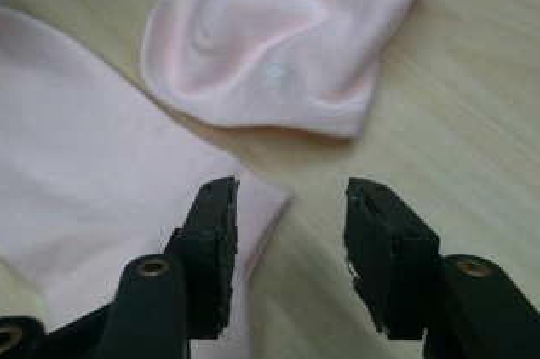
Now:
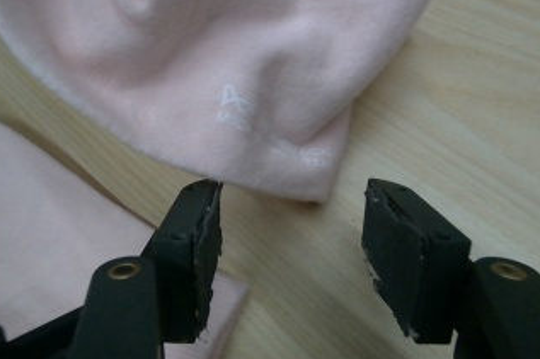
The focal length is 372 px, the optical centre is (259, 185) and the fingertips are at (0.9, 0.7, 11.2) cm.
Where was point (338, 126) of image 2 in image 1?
[367, 75]
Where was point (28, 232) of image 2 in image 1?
[91, 137]
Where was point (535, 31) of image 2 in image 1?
out of view
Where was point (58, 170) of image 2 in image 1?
[120, 82]
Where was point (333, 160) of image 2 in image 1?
[364, 104]
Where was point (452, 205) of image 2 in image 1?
[466, 147]
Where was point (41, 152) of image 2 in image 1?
[106, 67]
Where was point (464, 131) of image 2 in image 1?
[480, 89]
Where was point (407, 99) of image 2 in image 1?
[433, 57]
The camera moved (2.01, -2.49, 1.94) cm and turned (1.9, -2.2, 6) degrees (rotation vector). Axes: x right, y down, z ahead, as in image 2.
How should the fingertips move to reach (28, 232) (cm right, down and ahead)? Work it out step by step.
Same point in image 1: (91, 137)
Lens distortion: small
Without the rotation = (91, 137) rotated by (-1.9, 2.2, -6) degrees = (105, 167)
Parallax in x = 105 - 28 = 77 px
Pixels from centre = 105 - 259 = -154 px
Depth = (focal length × move right - pixels from centre × move ahead) / parallax = (372 × 2.01 - (-154) × 1.94) / 77 = (747.72 - (-298.76)) / 77 = 1046.48 / 77 = 13.6 cm
Right of the camera ≈ -8.6 cm
Down from the camera ≈ 1.7 cm
From the fingertips = (right, down, depth) - fingertips = (-8.6, 1.7, 13.6) - (0.9, 0.7, 11.2) = (-9.5, 1.0, 2.4) cm
Is that point where the fingertips would close? no
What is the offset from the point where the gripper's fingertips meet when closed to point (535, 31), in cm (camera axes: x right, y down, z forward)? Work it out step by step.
Same point in image 1: out of view, so can't triangulate
Depth by eye ≈ 13.8 cm
Right of the camera ≈ 10.4 cm
Down from the camera ≈ -5.8 cm
From the fingertips = (right, down, depth) - fingertips = (10.4, -5.8, 13.8) - (0.9, 0.7, 11.2) = (9.5, -6.5, 2.6) cm
Is that point where the fingertips would close? no
